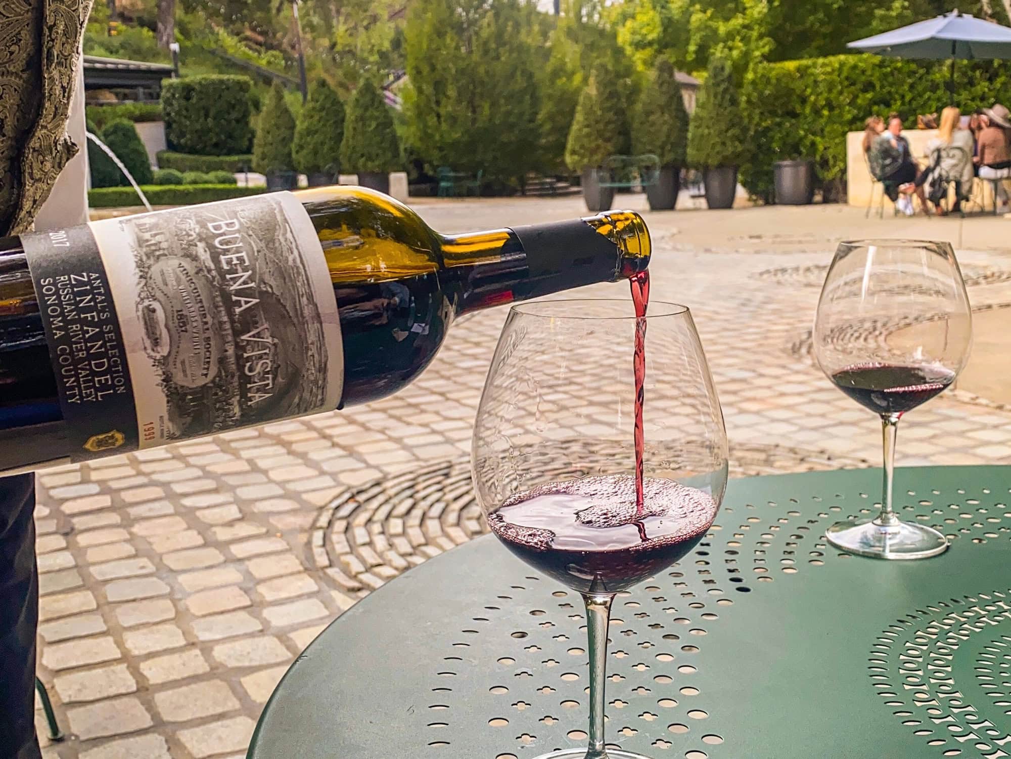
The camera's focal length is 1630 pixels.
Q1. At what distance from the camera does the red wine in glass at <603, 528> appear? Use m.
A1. 0.638 metres.

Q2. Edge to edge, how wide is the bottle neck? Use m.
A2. 0.032 metres.

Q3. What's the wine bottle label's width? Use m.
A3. 0.090 metres.

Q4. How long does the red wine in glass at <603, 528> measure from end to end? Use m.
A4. 0.084 metres.

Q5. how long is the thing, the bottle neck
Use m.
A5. 0.094 metres.

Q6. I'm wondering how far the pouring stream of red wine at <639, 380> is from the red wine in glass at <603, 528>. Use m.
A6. 0.061 metres.

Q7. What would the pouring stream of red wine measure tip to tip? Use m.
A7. 0.103 metres.

